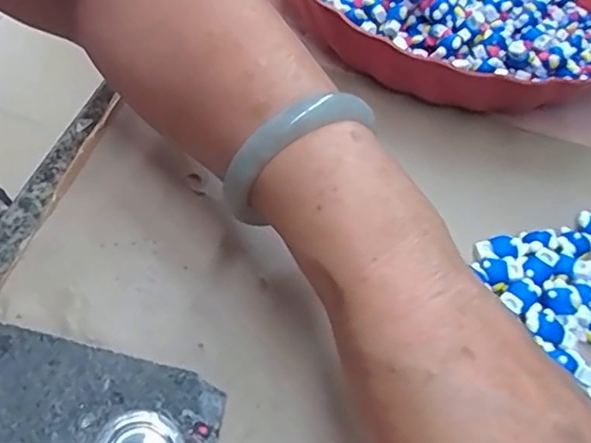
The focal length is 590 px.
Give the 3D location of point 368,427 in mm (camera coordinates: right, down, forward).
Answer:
(21, 62, 190)

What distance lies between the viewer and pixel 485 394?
17.6cm

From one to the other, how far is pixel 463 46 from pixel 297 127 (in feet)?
0.609

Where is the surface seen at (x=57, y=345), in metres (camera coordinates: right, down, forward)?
(-0.089, 0.046, 0.215)

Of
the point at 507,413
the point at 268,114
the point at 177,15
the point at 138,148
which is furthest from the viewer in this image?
the point at 138,148

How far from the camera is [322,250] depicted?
19.5 centimetres

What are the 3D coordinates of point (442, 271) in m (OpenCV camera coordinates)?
(0.044, 0.015, 0.191)

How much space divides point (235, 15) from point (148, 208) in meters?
0.101

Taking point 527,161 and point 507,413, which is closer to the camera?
point 507,413

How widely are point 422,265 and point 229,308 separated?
3.80 inches

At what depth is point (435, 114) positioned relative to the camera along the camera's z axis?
0.382 m

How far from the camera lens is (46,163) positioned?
11.51 inches

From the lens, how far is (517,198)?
0.359m

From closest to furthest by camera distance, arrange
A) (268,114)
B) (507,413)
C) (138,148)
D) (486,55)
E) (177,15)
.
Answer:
(507,413) < (268,114) < (177,15) < (138,148) < (486,55)

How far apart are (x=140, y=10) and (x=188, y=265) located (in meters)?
0.113

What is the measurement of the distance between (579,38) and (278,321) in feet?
0.954

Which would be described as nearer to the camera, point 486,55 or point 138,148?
point 138,148

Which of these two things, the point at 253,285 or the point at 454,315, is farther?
the point at 253,285

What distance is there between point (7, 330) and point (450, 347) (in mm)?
155

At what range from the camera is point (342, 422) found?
9.42 inches

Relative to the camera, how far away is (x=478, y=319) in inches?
7.30

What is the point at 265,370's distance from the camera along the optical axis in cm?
24.5

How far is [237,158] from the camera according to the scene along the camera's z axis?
215 mm
